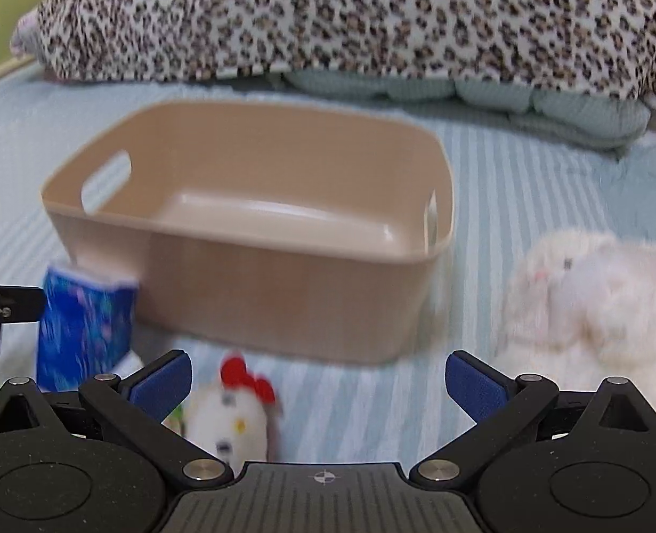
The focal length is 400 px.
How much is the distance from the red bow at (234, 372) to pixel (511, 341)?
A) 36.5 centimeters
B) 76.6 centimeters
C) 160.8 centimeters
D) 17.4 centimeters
D
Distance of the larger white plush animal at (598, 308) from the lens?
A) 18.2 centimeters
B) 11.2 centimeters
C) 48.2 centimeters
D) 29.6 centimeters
A
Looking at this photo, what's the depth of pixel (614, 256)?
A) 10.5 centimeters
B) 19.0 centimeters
B
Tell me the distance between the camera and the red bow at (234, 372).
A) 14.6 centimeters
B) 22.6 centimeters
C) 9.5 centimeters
B
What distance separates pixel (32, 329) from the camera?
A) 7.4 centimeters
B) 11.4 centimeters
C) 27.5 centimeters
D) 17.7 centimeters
C
